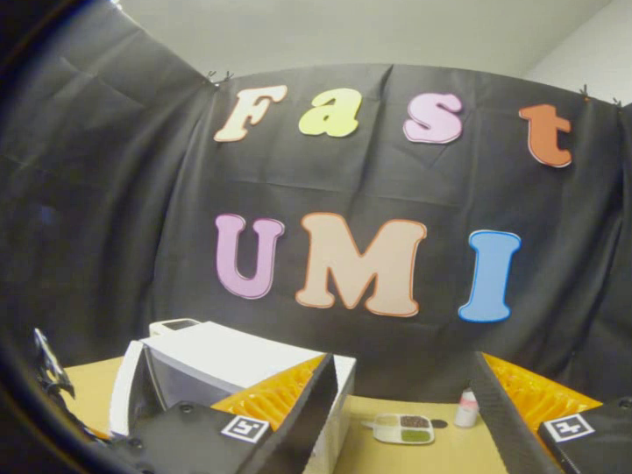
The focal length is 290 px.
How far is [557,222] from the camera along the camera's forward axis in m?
0.60

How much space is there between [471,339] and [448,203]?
1.498ft

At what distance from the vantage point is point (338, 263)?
794mm

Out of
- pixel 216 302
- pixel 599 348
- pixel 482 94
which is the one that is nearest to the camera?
pixel 599 348

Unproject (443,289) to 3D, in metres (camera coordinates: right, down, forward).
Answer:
(0.344, 0.168, 0.697)

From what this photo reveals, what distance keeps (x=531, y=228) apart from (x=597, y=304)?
0.38 metres

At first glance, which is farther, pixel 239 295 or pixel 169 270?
pixel 169 270

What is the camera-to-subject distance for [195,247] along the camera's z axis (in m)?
0.99

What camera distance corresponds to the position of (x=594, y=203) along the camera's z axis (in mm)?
520

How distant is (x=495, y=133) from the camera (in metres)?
0.68

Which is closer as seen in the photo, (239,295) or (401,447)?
(401,447)

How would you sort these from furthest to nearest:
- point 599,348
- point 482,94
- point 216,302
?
1. point 216,302
2. point 482,94
3. point 599,348

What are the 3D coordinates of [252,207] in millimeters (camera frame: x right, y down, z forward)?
(-215, -109, 918)

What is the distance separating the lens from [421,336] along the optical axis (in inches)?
27.82

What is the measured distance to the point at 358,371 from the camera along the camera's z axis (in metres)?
0.76

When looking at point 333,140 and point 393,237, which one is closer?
point 393,237

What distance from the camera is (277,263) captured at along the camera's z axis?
34.04 inches

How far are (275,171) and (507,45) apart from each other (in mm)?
1841

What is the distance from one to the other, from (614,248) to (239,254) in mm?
1219

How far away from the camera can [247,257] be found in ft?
2.97

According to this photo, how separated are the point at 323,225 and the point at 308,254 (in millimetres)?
105

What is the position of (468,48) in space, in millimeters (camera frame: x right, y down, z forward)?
(915, -1551, 1344)

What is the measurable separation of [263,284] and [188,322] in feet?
1.21
